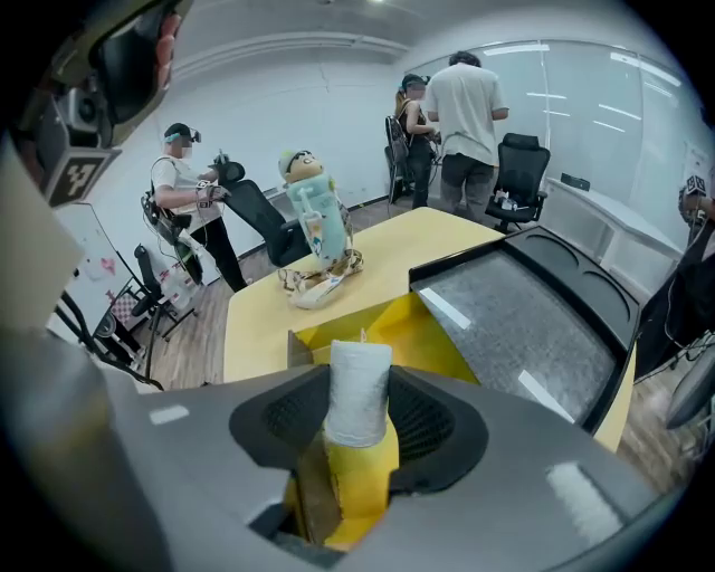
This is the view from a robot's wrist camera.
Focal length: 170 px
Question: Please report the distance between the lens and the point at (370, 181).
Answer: 2936 mm

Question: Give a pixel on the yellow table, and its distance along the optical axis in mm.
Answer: (258, 330), 257 mm

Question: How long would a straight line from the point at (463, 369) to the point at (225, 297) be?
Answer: 2349 mm

